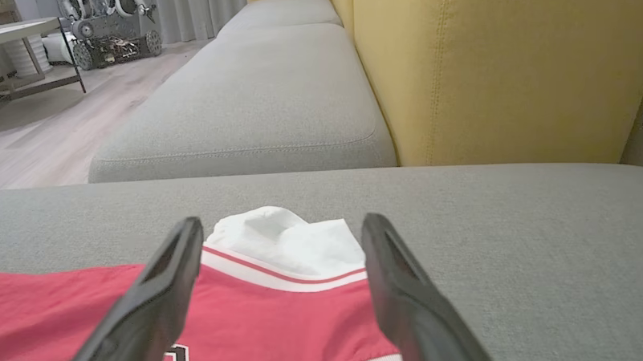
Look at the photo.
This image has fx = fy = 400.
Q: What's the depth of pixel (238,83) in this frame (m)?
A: 0.865 m from the camera.
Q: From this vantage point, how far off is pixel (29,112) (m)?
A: Around 2.120 m.
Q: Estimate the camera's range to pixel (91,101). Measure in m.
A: Somewhere near 2.213 m.
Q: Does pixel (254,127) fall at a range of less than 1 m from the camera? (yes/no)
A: yes
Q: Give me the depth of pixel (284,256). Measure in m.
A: About 0.317 m from the camera.
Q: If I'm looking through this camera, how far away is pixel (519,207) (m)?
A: It's roughly 0.397 m from the lens.
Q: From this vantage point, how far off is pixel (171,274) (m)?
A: 0.083 m from the camera.
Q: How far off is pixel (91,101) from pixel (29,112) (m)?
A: They're about 0.358 m apart.
